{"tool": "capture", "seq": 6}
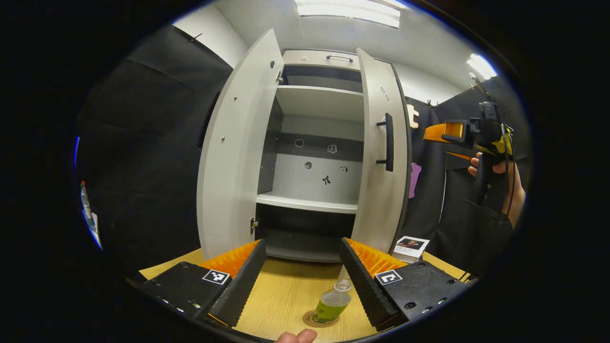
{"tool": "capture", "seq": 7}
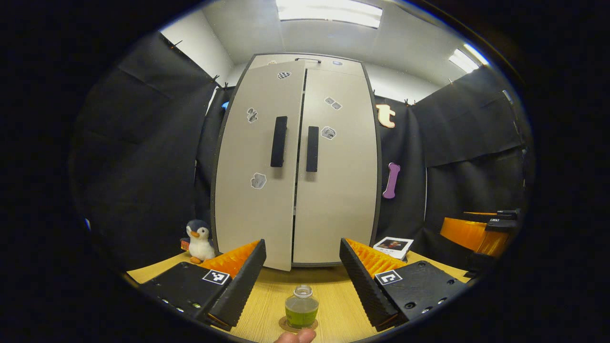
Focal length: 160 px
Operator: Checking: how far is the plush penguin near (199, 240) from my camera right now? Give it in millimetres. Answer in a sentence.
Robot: As far as I can tell, the plush penguin near (199, 240) is 478 millimetres from the camera.
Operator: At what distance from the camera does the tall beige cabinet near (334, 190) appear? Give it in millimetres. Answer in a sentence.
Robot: The tall beige cabinet near (334, 190) has a depth from the camera of 423 millimetres.
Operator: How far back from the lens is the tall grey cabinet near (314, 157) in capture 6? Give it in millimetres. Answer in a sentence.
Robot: The distance between the camera and the tall grey cabinet near (314, 157) in capture 6 comes out to 698 millimetres.
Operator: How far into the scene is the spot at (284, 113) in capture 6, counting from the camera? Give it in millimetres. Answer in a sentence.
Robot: The camera is separated from the spot at (284, 113) in capture 6 by 685 millimetres.
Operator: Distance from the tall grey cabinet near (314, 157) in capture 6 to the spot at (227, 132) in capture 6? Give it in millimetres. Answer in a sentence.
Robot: The tall grey cabinet near (314, 157) in capture 6 lies at a distance from the spot at (227, 132) in capture 6 of about 496 millimetres.
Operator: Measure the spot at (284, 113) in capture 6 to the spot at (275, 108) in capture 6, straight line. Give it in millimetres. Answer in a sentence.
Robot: Going straight from the spot at (284, 113) in capture 6 to the spot at (275, 108) in capture 6 covers 158 millimetres.
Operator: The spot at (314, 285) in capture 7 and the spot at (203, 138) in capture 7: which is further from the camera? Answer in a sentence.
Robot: Of the spot at (314, 285) in capture 7 and the spot at (203, 138) in capture 7, the one farther from the camera is the spot at (203, 138) in capture 7.
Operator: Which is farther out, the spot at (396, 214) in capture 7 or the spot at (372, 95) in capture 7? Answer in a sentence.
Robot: Comparing the spot at (396, 214) in capture 7 with the spot at (372, 95) in capture 7, the object at greater depth is the spot at (396, 214) in capture 7.
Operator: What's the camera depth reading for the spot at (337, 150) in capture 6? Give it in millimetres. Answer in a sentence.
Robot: Along the camera's viewing axis, the spot at (337, 150) in capture 6 is 694 millimetres out.
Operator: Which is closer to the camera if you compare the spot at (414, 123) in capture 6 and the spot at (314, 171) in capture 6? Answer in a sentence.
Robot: Measured from the camera, the closer of the spot at (414, 123) in capture 6 and the spot at (314, 171) in capture 6 is the spot at (314, 171) in capture 6.
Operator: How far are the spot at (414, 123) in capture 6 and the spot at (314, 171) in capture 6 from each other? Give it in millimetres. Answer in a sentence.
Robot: The vector from the spot at (414, 123) in capture 6 to the spot at (314, 171) in capture 6 has a length of 950 millimetres.
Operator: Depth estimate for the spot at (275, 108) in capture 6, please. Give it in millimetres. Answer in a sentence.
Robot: As far as I can tell, the spot at (275, 108) in capture 6 is 535 millimetres from the camera.
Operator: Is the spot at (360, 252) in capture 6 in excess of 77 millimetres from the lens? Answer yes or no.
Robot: Yes
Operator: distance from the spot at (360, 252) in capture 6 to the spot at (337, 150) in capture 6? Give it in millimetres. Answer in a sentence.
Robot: Measured point to point, the spot at (360, 252) in capture 6 and the spot at (337, 150) in capture 6 are 622 millimetres apart.
